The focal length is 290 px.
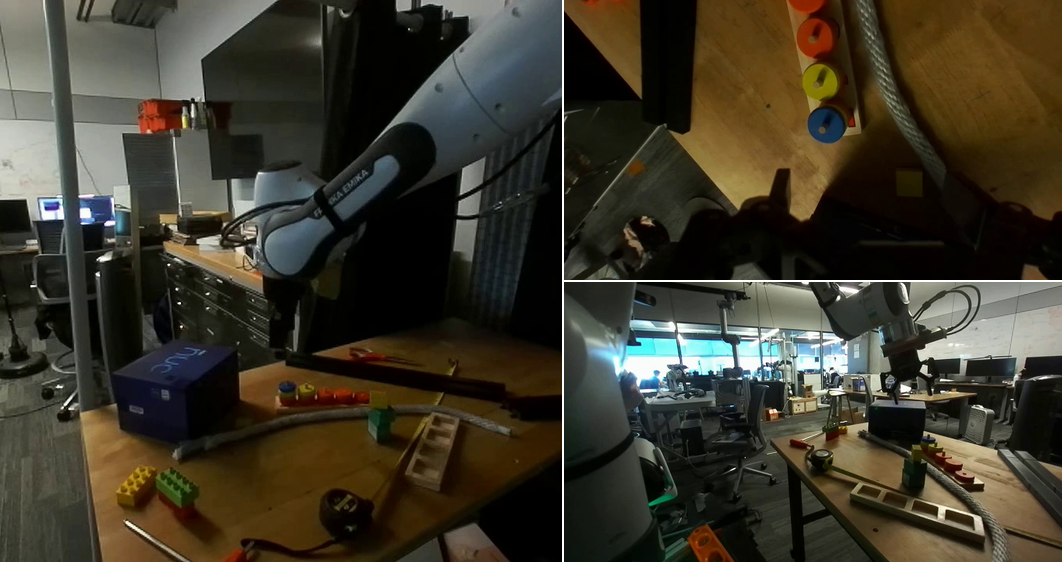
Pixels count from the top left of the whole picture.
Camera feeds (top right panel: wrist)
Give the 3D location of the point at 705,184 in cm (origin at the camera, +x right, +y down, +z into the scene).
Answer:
(-58.2, 22.9, 153.4)

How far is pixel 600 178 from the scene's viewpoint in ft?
5.50

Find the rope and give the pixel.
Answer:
[894,100]

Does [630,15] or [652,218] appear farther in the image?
[652,218]

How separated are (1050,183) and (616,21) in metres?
0.53

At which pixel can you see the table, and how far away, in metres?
(750, 77), 0.335 metres

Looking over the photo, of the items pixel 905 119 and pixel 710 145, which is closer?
pixel 905 119

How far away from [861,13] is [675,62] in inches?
8.81

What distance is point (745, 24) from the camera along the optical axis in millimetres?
313

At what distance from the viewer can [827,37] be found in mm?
264

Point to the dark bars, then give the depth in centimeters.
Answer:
[679,66], 34.3 centimeters

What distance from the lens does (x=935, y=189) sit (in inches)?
12.65

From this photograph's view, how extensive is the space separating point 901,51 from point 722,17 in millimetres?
197

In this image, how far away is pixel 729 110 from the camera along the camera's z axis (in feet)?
1.18

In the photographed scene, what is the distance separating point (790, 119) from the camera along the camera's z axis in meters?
0.34

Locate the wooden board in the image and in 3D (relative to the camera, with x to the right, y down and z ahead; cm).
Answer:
(854, 131), at (4.4, -1.2, 31.2)

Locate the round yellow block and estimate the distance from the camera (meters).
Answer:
(822, 81), 0.270 meters

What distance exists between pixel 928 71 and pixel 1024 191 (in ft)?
0.53

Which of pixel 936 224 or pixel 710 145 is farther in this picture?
pixel 710 145

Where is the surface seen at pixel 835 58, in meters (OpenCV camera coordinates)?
(0.022, -0.084, 0.288)

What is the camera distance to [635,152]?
1.61m

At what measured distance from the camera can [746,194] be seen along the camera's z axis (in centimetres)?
40.2

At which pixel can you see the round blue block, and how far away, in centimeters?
[829, 122], 27.3 centimeters
